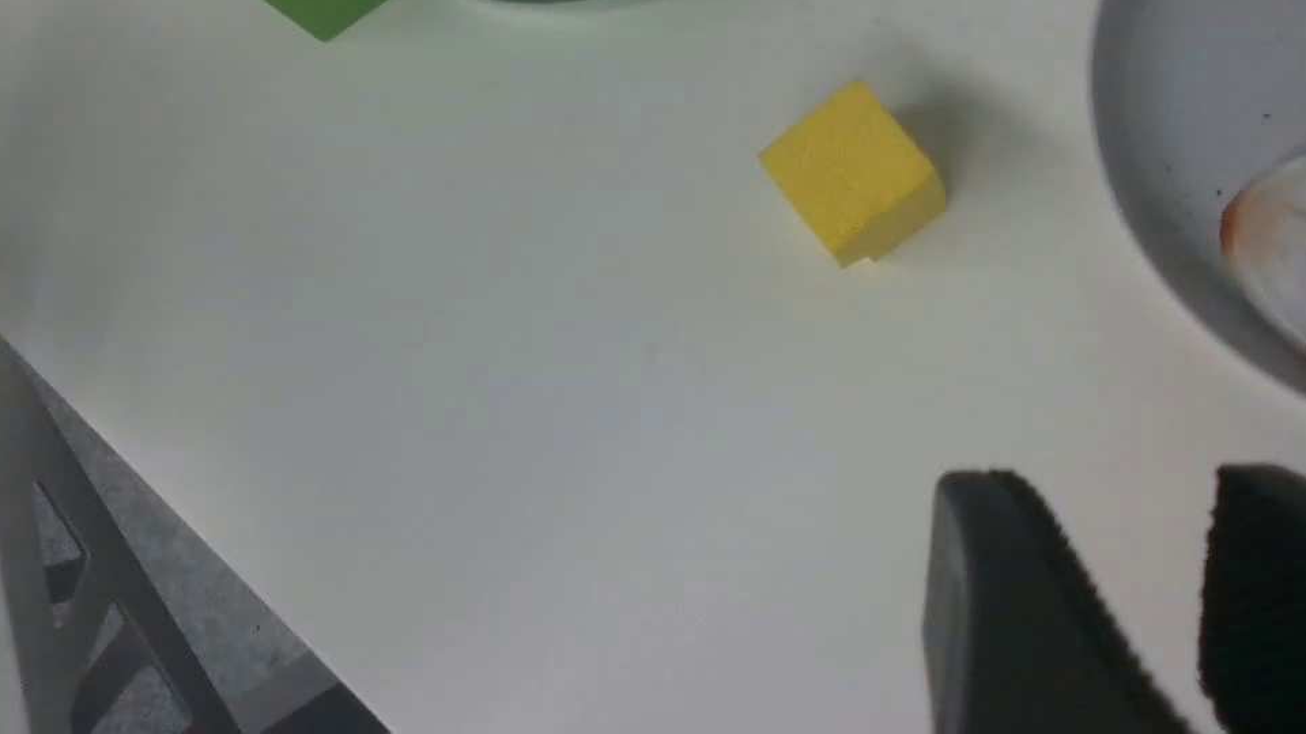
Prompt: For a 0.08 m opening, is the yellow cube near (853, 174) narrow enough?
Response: Yes

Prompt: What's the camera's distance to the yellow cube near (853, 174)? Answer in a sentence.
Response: It's about 0.321 m away.

